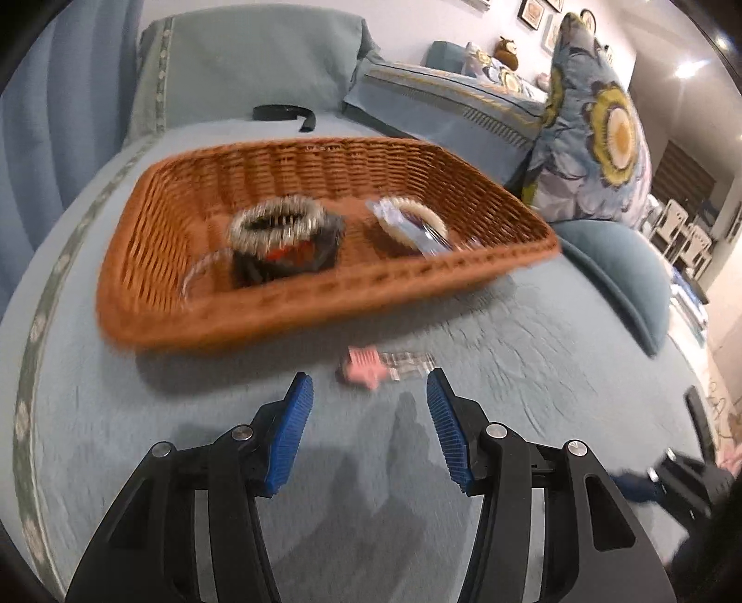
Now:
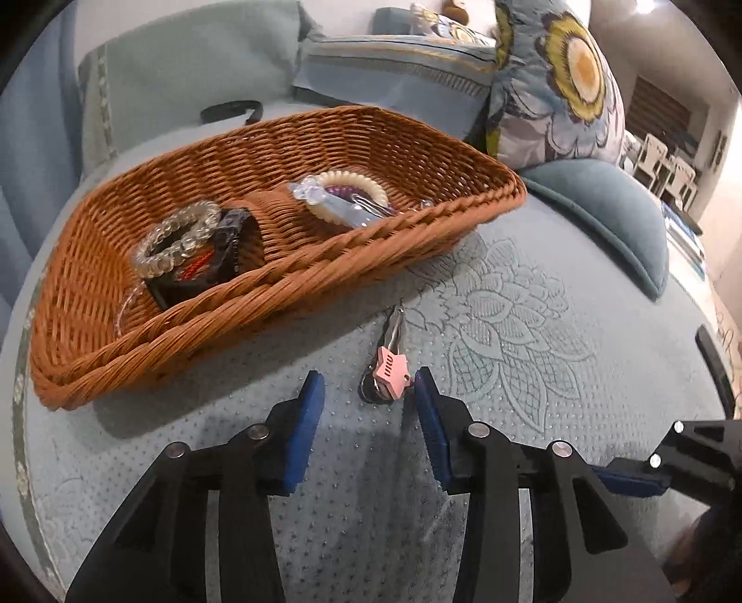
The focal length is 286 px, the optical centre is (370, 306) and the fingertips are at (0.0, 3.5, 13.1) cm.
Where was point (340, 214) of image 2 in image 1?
[411, 237]
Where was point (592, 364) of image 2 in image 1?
[592, 398]
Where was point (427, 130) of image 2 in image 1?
[483, 177]
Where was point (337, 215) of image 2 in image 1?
[409, 238]
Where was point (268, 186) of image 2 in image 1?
[335, 197]
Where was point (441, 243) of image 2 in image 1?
[486, 278]
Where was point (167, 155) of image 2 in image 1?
[249, 144]
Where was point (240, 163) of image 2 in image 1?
[314, 170]
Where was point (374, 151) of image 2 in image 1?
[431, 186]
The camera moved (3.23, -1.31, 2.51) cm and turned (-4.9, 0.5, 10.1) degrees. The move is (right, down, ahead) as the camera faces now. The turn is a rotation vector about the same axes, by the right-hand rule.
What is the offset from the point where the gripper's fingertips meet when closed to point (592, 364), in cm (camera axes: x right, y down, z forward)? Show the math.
Same point in image 1: (592, 398)
Lens distortion: large, but it mostly cancels out here
Without the rotation = (592, 398) rotated by (4.9, -0.5, -10.1) degrees = (594, 333)
Parallax in y = 333 - 364 = -31 px
Pixels from centre = 333 - 306 = 27 px
Depth = (focal length * move down - pixels from centre * move ahead) / parallax = (286 * (-1.31) - 27 * 2.51) / (-31) = (-374.66 - 67.77) / (-31) = -442.43 / (-31) = 14.3 cm
Right of the camera ~ 14.6 cm
Down from the camera ~ 3.8 cm
Offset = (right, down, depth) - fingertips = (14.6, 3.8, 14.3) - (0.0, 3.5, 13.1) = (14.6, 0.3, 1.2) cm
Would the fingertips close on that exact spot? no
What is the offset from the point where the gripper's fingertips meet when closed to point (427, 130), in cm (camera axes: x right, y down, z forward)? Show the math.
Same point in image 1: (483, 177)
Lens distortion: too large to triangulate
Depth by eye ~ 19.4 cm
Right of the camera ~ 4.6 cm
Down from the camera ~ -14.1 cm
Offset = (right, down, depth) - fingertips = (4.6, -14.1, 19.4) - (0.0, 3.5, 13.1) = (4.6, -17.6, 6.3) cm
Would the fingertips close on that exact spot? no
